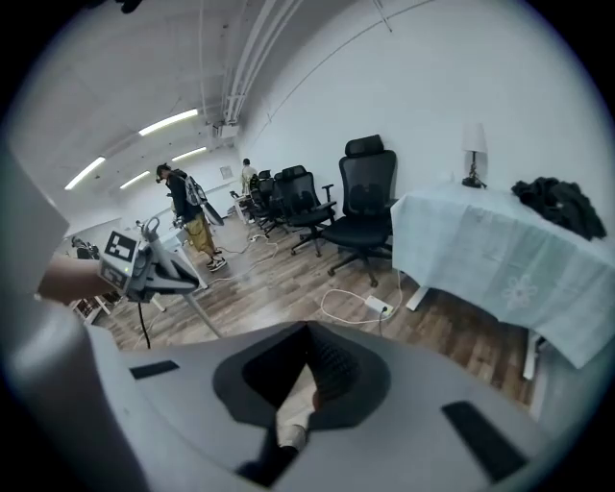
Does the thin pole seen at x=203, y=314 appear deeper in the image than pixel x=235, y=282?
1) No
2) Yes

1

